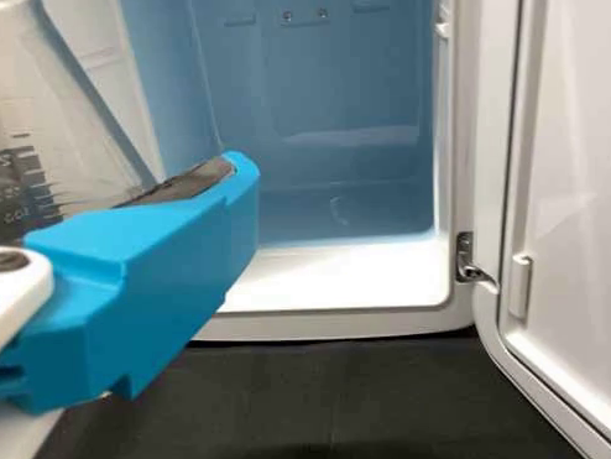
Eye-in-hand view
> which is nearer, the surface at (210,123) or the surface at (607,369)
The surface at (607,369)
> Looking at this photo, what's the depth of the surface at (184,22)?
Roughly 47.1 cm
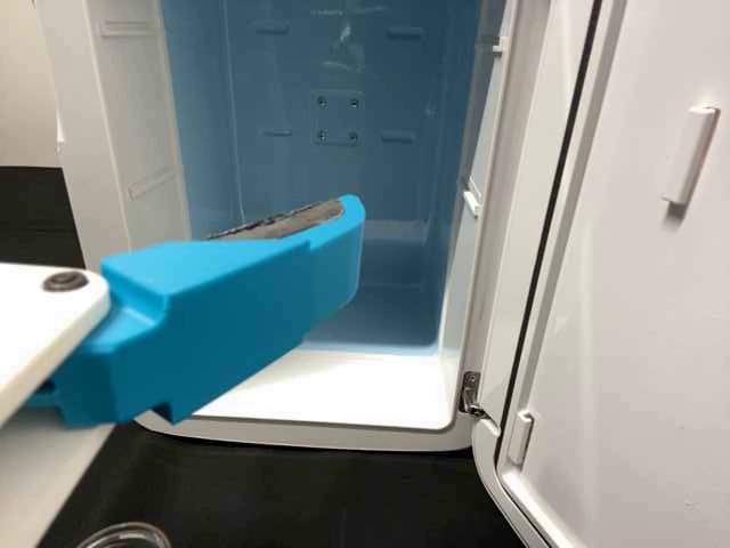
> which is nearer, the surface at (188,441) or the surface at (585,484)
The surface at (585,484)
> Looking at this photo, what's the depth of the surface at (707,522)?
Roughly 19.2 cm
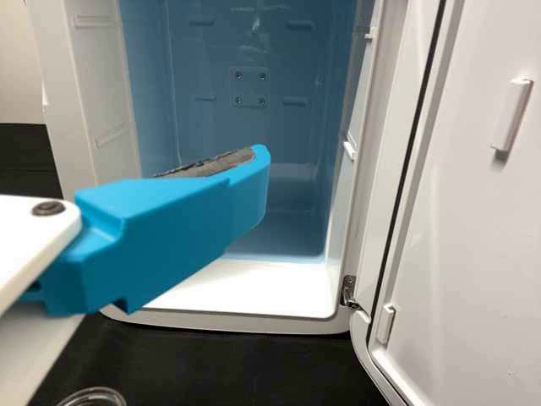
> which is nearer, the surface at (298,126) or the surface at (500,24)
The surface at (500,24)
> Looking at this photo, what's the depth of the surface at (175,81)?
Roughly 45.7 cm
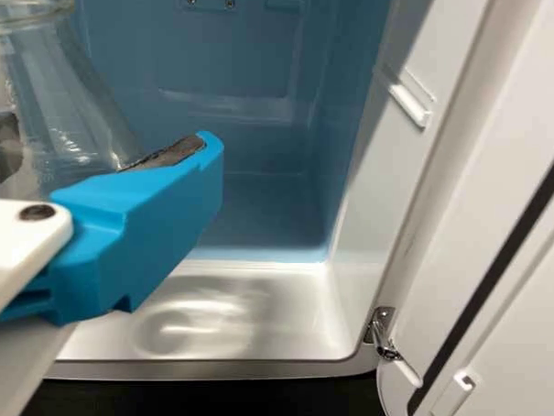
> which is nearer, the surface at (385,306) or the surface at (188,110)
The surface at (385,306)
> Looking at this photo, what's the depth of the surface at (133,52)?
Roughly 32.4 cm
